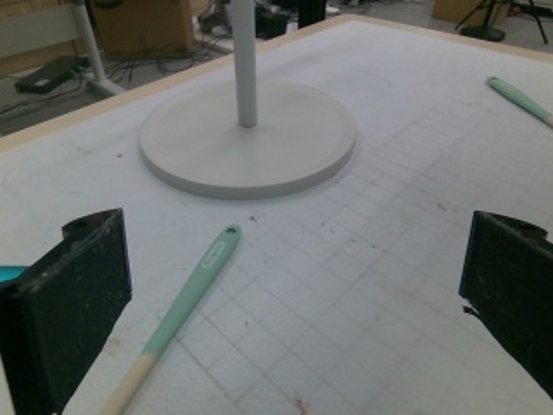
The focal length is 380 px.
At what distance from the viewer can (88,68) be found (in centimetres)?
194.7

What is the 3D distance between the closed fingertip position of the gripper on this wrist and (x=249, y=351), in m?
0.116

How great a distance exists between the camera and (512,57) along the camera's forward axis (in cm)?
53.5

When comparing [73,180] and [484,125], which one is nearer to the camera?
[73,180]

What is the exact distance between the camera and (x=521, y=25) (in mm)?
2603

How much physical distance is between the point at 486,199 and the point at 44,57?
7.772ft

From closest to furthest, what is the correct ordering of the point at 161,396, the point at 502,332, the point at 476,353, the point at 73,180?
the point at 502,332 < the point at 161,396 < the point at 476,353 < the point at 73,180

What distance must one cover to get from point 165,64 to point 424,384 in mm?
2215

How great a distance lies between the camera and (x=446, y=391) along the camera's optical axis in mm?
190

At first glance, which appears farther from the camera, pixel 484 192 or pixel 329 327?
pixel 484 192

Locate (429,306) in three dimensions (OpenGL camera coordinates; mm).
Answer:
(91, -59, -227)

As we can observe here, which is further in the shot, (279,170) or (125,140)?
(125,140)

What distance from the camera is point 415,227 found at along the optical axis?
0.278m

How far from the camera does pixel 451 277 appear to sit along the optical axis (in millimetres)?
244

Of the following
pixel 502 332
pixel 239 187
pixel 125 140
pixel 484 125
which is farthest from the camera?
pixel 484 125

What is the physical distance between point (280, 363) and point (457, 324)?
10.4 cm

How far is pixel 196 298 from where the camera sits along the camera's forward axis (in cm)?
22.4

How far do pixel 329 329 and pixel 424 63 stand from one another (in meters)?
0.437

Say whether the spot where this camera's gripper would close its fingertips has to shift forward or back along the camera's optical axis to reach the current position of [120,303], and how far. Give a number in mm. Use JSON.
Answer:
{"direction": "back", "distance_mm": 27}

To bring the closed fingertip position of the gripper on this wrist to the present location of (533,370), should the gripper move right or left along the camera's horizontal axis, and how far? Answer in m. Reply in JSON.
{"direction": "right", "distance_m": 0.046}

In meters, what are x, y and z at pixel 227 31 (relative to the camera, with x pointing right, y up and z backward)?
(-0.315, 1.114, -2.359)

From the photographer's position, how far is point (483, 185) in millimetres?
315

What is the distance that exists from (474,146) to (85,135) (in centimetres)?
38.2

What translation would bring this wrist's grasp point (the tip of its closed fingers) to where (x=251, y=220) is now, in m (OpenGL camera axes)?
(-0.023, -0.002, -0.167)

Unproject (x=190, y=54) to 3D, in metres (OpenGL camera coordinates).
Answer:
(-0.503, 0.896, -2.165)

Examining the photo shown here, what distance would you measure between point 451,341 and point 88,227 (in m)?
0.202

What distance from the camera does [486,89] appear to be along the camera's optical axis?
458 millimetres
